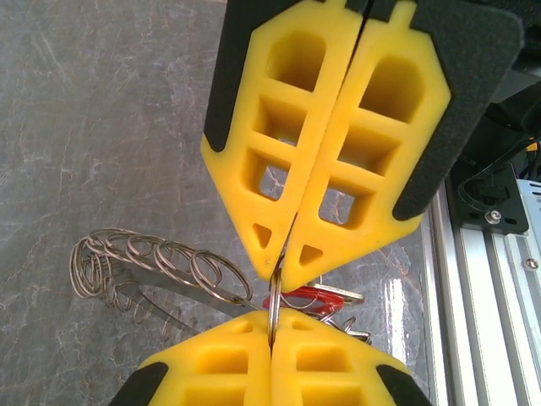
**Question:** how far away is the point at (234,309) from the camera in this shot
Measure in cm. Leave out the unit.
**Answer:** 26.9

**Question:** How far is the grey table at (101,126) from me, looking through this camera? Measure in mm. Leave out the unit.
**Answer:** 375

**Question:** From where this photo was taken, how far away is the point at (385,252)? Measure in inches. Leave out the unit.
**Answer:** 11.9

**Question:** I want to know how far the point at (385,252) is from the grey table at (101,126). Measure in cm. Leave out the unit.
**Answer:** 33.2

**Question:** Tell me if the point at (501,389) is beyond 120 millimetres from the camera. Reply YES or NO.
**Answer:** YES

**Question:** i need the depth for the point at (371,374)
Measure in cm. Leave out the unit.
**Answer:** 6.0

